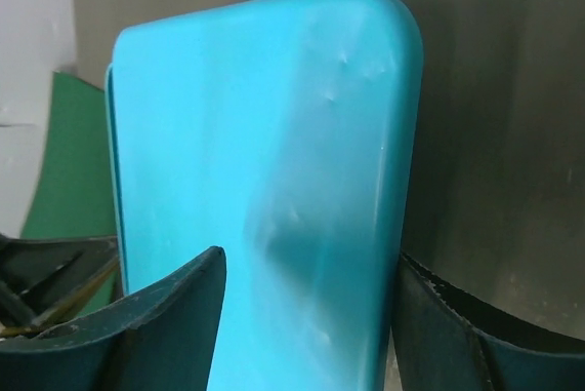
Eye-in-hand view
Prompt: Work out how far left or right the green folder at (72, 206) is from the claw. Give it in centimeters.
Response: Left 29.1 centimeters

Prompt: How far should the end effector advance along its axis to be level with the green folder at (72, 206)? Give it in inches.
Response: 8.9 inches

